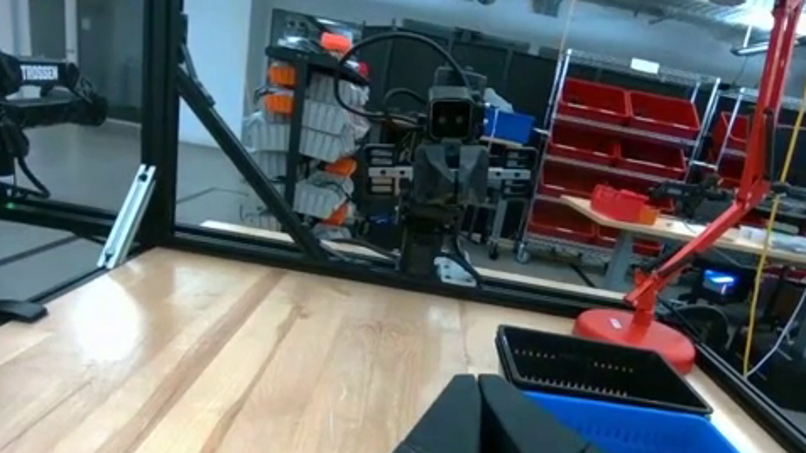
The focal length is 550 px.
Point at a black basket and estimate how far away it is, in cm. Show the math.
Position in the image: (563, 365)
Opposite edges: (498, 355), (689, 385)
Apparent size = √((689 - 498)² + (385 - 355)²) = 193 px
Real size ≈ 16.2 cm
Depth = focal length × real size / apparent size = 550 × 16.2 / 193 = 46.2 cm
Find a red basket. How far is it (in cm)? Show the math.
Position in the image: (661, 114)
Opposite edges: (631, 109), (697, 121)
Apparent size = √((697 - 631)² + (121 - 109)²) = 67 px
Real size ≈ 45.4 cm
Depth = focal length × real size / apparent size = 550 × 45.4 / 67 = 372.7 cm
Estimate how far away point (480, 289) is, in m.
0.749
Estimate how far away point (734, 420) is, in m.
0.548
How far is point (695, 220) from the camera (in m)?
2.754
